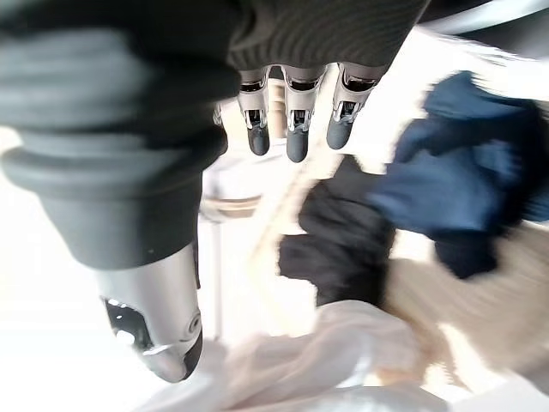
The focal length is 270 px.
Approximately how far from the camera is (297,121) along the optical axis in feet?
0.582

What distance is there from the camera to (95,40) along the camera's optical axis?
40mm

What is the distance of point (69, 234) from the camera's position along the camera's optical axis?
0.207 feet

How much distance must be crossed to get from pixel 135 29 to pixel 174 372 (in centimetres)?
9.9

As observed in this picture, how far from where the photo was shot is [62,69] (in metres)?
0.042

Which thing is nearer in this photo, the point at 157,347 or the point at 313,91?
the point at 157,347

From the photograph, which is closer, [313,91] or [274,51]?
[274,51]

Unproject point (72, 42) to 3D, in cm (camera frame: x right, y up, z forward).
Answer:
(-2.8, 2.6, 4.0)

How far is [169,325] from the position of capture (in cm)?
8.2

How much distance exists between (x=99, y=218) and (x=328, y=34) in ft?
0.237

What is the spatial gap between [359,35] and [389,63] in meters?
0.035

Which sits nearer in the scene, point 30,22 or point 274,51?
point 30,22

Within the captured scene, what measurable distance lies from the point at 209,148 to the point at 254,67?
0.037 meters

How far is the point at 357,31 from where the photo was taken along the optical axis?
0.072 m

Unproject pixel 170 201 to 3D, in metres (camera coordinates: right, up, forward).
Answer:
(-0.022, 0.004, 0.064)

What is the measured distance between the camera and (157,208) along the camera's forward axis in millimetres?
63

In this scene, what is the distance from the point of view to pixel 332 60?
0.280 ft
